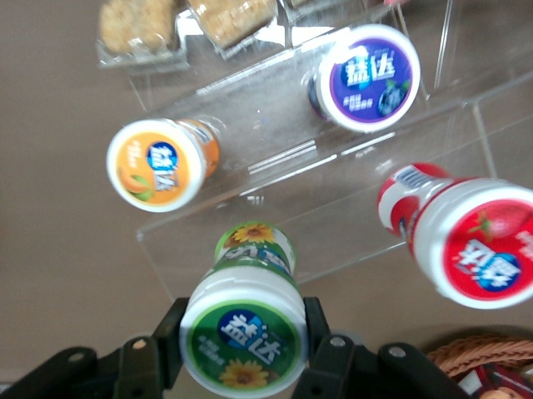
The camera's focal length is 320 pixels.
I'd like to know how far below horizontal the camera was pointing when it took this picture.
76 degrees
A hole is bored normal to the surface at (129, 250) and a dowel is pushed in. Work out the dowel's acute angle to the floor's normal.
0 degrees
